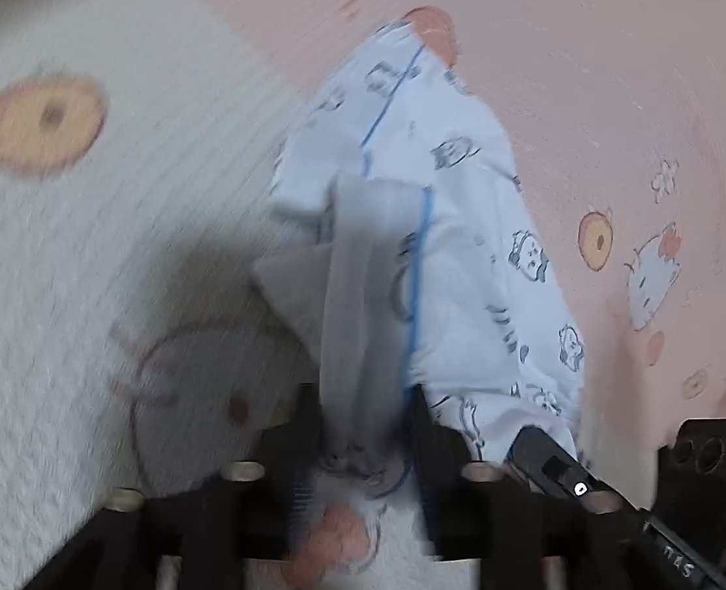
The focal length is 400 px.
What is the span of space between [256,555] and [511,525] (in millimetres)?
49

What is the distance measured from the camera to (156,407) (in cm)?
13.0

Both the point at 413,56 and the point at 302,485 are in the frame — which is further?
the point at 413,56

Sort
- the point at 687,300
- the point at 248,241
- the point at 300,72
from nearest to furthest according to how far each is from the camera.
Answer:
the point at 248,241, the point at 300,72, the point at 687,300

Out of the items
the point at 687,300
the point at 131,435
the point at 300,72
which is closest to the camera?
the point at 131,435

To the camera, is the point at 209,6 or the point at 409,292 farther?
the point at 209,6

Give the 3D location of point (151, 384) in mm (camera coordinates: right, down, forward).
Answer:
(-78, 33, 131)

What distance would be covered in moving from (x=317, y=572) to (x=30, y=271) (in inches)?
6.63

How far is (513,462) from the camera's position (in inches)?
5.79

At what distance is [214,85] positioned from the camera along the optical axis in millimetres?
189

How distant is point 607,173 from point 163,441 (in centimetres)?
47.4

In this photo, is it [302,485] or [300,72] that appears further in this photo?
[300,72]

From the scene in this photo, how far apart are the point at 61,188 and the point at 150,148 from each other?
0.153 ft

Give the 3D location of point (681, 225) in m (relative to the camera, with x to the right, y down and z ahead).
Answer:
(0.453, -0.097, 0.433)

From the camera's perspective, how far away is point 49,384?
0.348 ft

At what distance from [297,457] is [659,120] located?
0.52 meters

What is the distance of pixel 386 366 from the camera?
0.409ft

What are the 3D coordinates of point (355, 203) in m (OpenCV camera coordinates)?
(-0.003, -0.033, 0.141)

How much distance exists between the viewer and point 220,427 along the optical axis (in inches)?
5.64

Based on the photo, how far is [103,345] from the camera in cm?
12.4

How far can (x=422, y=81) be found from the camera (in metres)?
0.30

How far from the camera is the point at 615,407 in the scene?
41.6 centimetres

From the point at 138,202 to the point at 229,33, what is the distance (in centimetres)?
14.1
